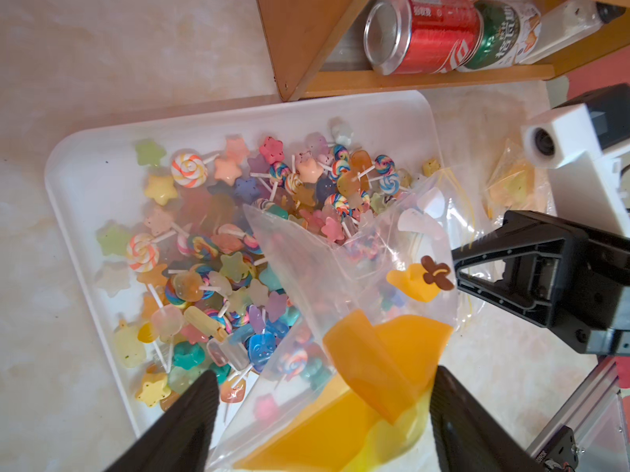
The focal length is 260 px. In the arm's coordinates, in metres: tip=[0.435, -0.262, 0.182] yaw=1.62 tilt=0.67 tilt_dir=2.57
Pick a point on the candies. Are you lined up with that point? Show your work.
Candies: pixel (233, 268)
Where the gripper would land if it went straight down: (254, 311)
Offset right in the image ≈ -0.017 m
Offset up in the image ≈ 0.031 m
Image right, in the arm's axes = (cos(yaw), sin(yaw)) = (cos(1.62), sin(1.62)) = (-0.049, 0.999)
Image up, in the arm's axes = (-sin(yaw), cos(yaw)) = (-0.999, -0.049)
Move = offset right × image right + offset up × image up = -0.017 × (-0.049, 0.999) + 0.031 × (-0.999, -0.049) = (-0.030, -0.019) m
Goal = tip + move = (0.435, -0.262) + (-0.030, -0.019) = (0.405, -0.281) m
Distance to move = √((-0.030)² + (-0.019)²) = 0.036 m
Lined up (within 0.02 m)? 0.036 ≥ 0.02, so no
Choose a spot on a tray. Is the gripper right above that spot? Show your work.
Tray: pixel (69, 196)
Where the gripper would land if it went straight down: (254, 311)
Offset right in the image ≈ -0.127 m
Offset up in the image ≈ 0.081 m
Image right, in the arm's axes = (cos(yaw), sin(yaw)) = (cos(1.62), sin(1.62)) = (-0.049, 0.999)
Image up, in the arm's axes = (-sin(yaw), cos(yaw)) = (-0.999, -0.049)
Move = offset right × image right + offset up × image up = -0.127 × (-0.049, 0.999) + 0.081 × (-0.999, -0.049) = (-0.075, -0.131) m
Goal = tip + move = (0.435, -0.262) + (-0.075, -0.131) = (0.360, -0.393) m
Distance to move = √((-0.075)² + (-0.131)²) = 0.151 m
Lined up (within 0.02 m)? 0.151 ≥ 0.02, so no
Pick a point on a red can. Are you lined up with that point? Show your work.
Red can: pixel (420, 36)
Where the gripper would land if it went straight down: (254, 311)
Offset right in the image ≈ 0.140 m
Offset up in the image ≈ 0.224 m
Image right, in the arm's axes = (cos(yaw), sin(yaw)) = (cos(1.62), sin(1.62)) = (-0.049, 0.999)
Image up, in the arm's axes = (-sin(yaw), cos(yaw)) = (-0.999, -0.049)
Move = offset right × image right + offset up × image up = 0.140 × (-0.049, 0.999) + 0.224 × (-0.999, -0.049) = (-0.231, 0.129) m
Goal = tip + move = (0.435, -0.262) + (-0.231, 0.129) = (0.204, -0.133) m
Distance to move = √((-0.231)² + 0.129²) = 0.265 m
Lined up (within 0.02 m)? 0.265 ≥ 0.02, so no
